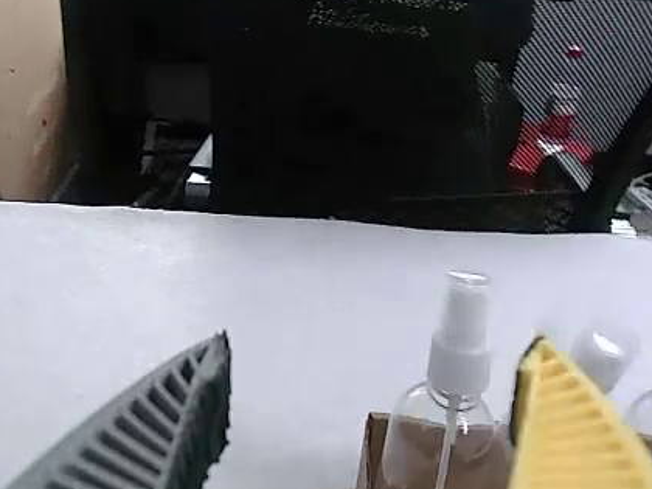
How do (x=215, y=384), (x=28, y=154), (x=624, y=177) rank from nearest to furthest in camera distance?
1. (x=215, y=384)
2. (x=624, y=177)
3. (x=28, y=154)

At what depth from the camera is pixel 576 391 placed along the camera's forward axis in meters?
0.119

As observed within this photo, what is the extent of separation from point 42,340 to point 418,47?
392 mm

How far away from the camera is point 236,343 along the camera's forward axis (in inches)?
17.06

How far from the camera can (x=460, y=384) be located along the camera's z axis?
0.260 m

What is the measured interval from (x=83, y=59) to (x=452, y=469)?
149.4 centimetres

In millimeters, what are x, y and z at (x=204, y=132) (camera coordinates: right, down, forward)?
(-353, -323, 1991)

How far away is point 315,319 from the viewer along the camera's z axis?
46.1 centimetres

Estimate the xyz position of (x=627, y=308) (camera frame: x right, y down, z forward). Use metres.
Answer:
(0.210, 0.044, 0.507)

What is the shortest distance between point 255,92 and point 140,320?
0.297 metres

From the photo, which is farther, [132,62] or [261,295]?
[132,62]

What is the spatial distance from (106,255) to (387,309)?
0.665 feet

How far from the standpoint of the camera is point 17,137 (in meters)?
1.194

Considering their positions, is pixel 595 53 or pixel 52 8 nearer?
pixel 595 53

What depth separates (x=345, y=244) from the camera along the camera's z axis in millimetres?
538

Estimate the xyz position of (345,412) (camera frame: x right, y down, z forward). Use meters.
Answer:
(0.010, 0.093, 0.397)

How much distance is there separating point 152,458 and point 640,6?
2.055 ft

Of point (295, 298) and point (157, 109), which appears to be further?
point (157, 109)

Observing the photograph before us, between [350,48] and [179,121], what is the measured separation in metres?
1.435

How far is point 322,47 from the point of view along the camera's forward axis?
62.0 centimetres

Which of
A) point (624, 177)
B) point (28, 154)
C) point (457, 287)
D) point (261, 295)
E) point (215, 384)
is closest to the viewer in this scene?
point (215, 384)

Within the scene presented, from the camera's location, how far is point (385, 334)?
455mm

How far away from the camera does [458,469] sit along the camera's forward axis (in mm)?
278
